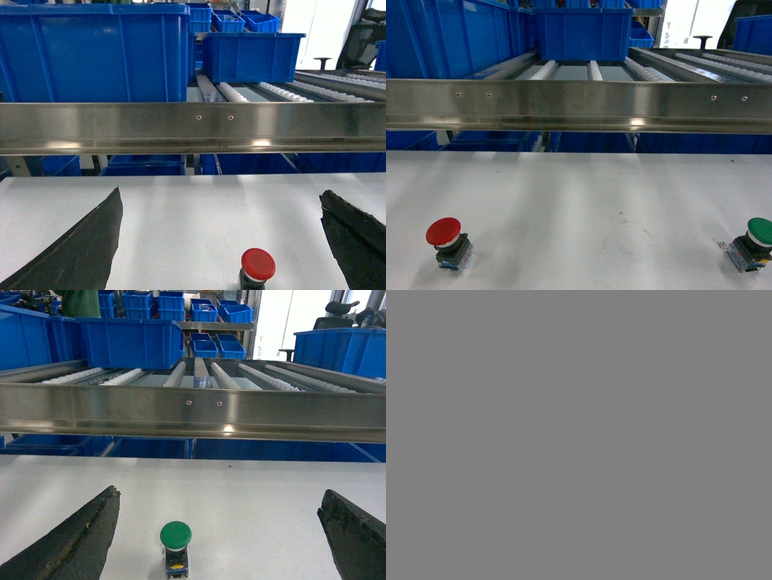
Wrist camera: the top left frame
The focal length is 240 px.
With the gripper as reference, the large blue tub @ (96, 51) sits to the left.
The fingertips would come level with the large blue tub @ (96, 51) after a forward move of 0.342 meters.
